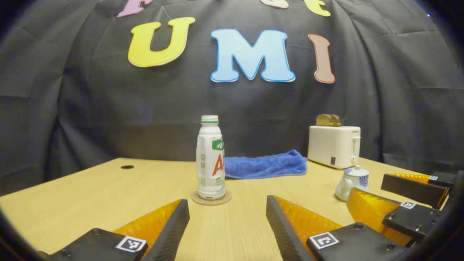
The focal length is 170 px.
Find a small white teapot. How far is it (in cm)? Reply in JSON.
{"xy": [354, 178], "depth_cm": 26.1}
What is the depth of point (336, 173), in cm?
47.8
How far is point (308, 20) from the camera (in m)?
0.679
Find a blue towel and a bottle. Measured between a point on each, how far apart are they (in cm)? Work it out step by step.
Blue towel: pixel (282, 165), depth ~ 56.3 cm
Bottle: pixel (211, 171), depth ~ 35.4 cm
Gap in the image plane ~ 23.8 cm
Depth gap = 56.3 - 35.4 = 20.9 cm
Distance = sqrt(gap in the image plane**2 + depth gap**2) = sqrt(23.8**2 + 20.9**2) = 31.7 cm
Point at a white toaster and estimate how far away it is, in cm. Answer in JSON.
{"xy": [333, 147], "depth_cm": 54.3}
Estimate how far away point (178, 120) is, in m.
0.709
